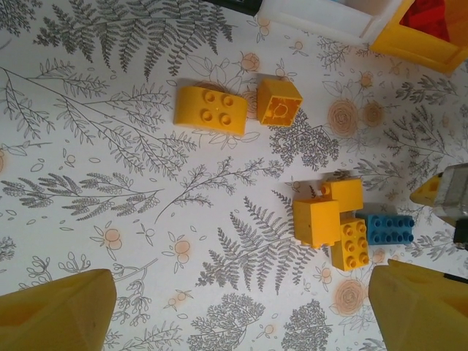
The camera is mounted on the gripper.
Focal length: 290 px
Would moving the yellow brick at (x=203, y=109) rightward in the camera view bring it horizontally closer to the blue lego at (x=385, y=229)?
yes
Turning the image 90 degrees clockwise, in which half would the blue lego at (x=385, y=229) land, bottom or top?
bottom
